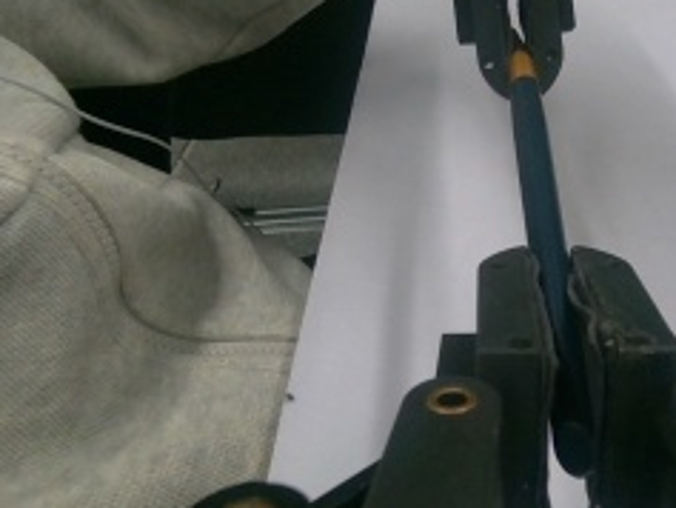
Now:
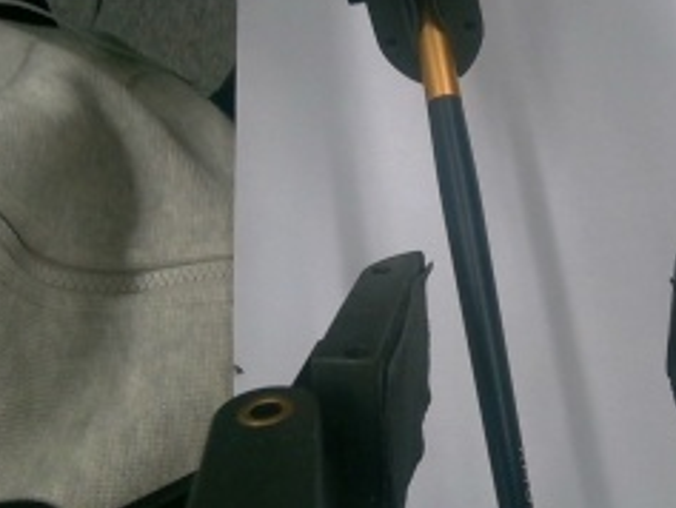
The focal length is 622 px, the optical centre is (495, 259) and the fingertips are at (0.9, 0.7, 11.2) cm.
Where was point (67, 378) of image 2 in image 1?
[114, 411]
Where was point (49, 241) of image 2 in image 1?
[141, 293]
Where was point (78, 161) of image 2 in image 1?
[182, 248]
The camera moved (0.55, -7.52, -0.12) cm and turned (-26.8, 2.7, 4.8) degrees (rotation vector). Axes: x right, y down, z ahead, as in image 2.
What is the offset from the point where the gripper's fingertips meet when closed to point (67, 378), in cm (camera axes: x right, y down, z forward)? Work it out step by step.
Match in image 1: (114, 411)
Lens distortion: small
Corrected for the turn = (114, 411) rotated by (26.8, -2.7, -4.8) degrees = (80, 149)
Parallax in y = 149 − 378 = -229 px
Pixels from centre = 149 − 259 = -110 px
Depth = (focal length × move down − pixels from centre × move ahead) / parallax = (622 × (-7.52) − (-110) × (-0.12)) / (-229) = (-4677.44 − 13.2) / (-229) = -4690.64 / (-229) = 20.5 cm
Right of the camera ≈ -14.3 cm
Down from the camera ≈ 4.0 cm
Offset = (right, down, depth) − fingertips = (-14.3, 4.0, 20.5) − (0.9, 0.7, 11.2) = (-15.2, 3.3, 9.3) cm
Is that point where the fingertips would close? no
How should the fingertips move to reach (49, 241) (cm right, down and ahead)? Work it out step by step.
Match in image 1: (141, 293)
Lens distortion: small
Corrected for the turn = (141, 293) rotated by (26.8, -2.7, -4.8) degrees = (62, 19)
Parallax in y = 19 − 241 = -222 px
Pixels from centre = 19 − 259 = -240 px
Depth = (focal length × move down − pixels from centre × move ahead) / parallax = (622 × (-7.52) − (-240) × (-0.12)) / (-222) = (-4677.44 − 28.8) / (-222) = -4706.24 / (-222) = 21.2 cm
Right of the camera = (x − centre x) × depth / focal length = (49 − 495) × 21.2 / 622 = -15.2 cm
Down from the camera = (y − centre y) × depth / focal length = (241 − 259) × 21.2 / 622 = -0.6 cm
Offset = (right, down, depth) − fingertips = (-15.2, -0.6, 21.2) − (0.9, 0.7, 11.2) = (-16.1, -1.3, 10.0) cm
Is that point where the fingertips would close? no
